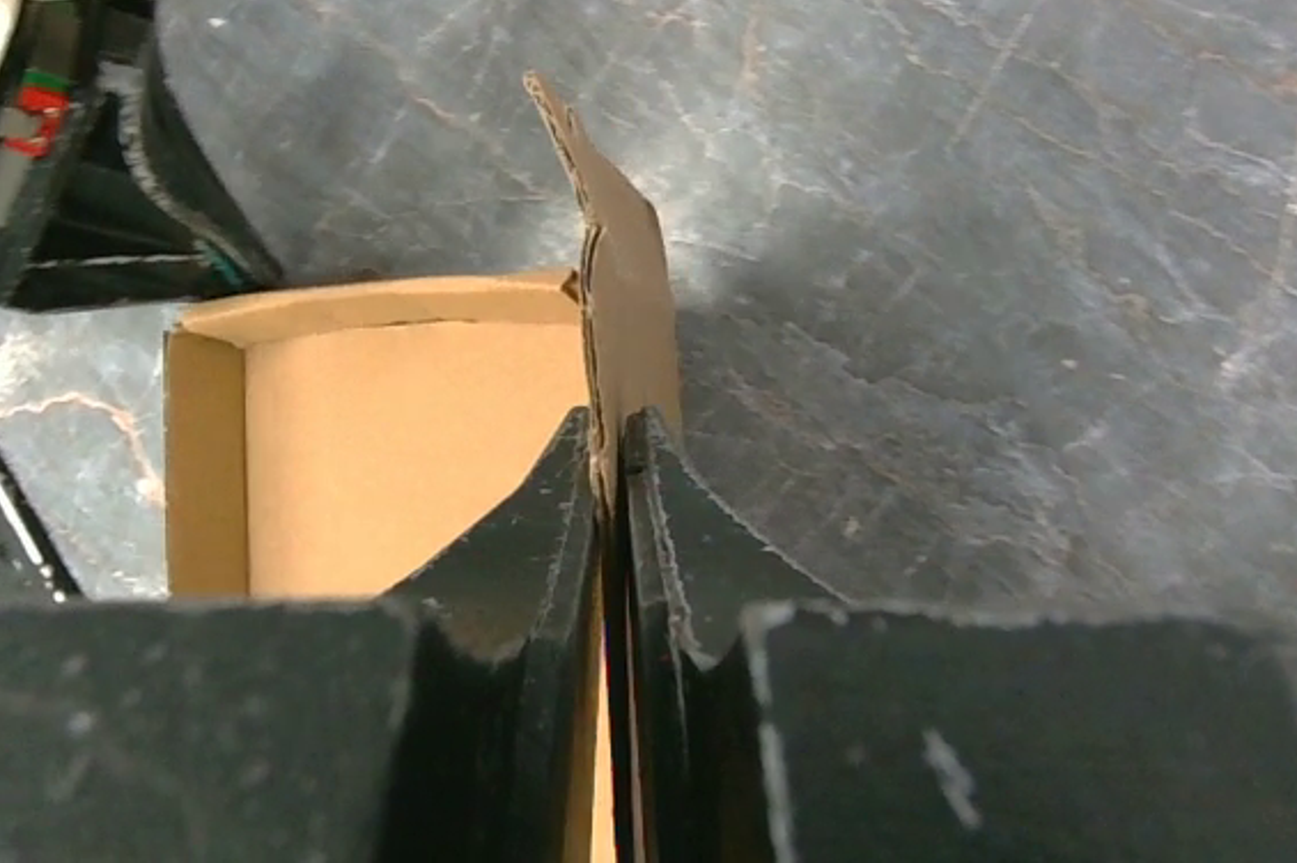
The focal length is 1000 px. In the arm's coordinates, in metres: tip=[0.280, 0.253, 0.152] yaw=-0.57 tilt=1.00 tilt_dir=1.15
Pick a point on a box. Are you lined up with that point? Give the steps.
Box: at (455, 359)
Spot straight below the gripper: (735, 416)
Gap right in the picture ≈ -0.082 m
Gap up in the picture ≈ 0.017 m
Picture right, in the arm's axes = (cos(yaw), sin(yaw)) = (cos(-0.57), sin(-0.57)) = (0.842, -0.540)
Picture up, in the arm's axes = (-sin(yaw), cos(yaw)) = (0.540, 0.842)
Move = gap right × picture right + gap up × picture up = -0.082 × (0.842, -0.540) + 0.017 × (0.540, 0.842) = (-0.060, 0.059) m
Target = tip + move = (0.280, 0.253) + (-0.060, 0.059) = (0.220, 0.312) m
Distance to move = √((-0.060)² + 0.059²) = 0.084 m
Lined up (within 0.02 m)? 0.084 ≥ 0.02, so no
